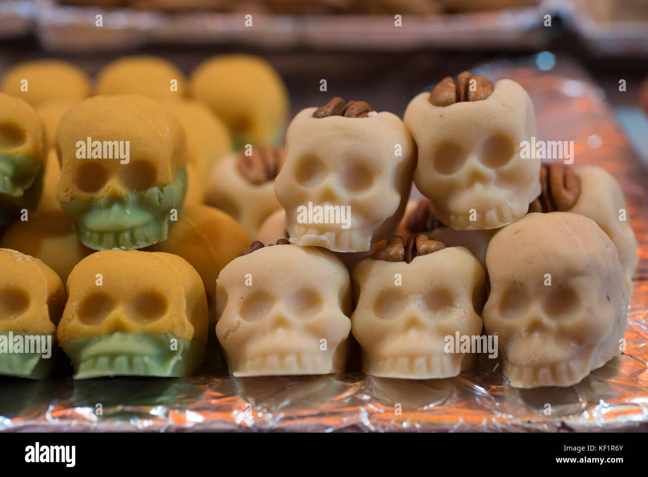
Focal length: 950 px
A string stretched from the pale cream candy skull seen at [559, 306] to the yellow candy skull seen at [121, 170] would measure 140 millimetres.
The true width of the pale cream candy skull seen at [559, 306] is 41 millimetres.
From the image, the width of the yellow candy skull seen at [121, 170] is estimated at 39 millimetres.
